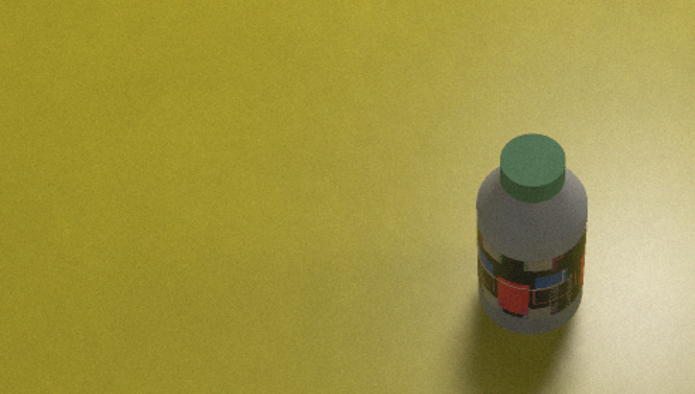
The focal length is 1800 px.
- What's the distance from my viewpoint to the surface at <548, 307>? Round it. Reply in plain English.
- About 88 cm.
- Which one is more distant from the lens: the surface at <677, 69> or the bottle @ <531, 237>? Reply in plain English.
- The surface at <677, 69> is further away.
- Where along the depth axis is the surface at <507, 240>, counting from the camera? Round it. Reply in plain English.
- Depth: 83 cm.
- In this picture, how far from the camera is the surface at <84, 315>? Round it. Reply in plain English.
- 92 cm or so.
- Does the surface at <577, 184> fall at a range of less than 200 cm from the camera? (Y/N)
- Y.
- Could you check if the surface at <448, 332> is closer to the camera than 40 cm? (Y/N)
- N.
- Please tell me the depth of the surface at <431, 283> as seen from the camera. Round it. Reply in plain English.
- Somewhere near 92 cm.
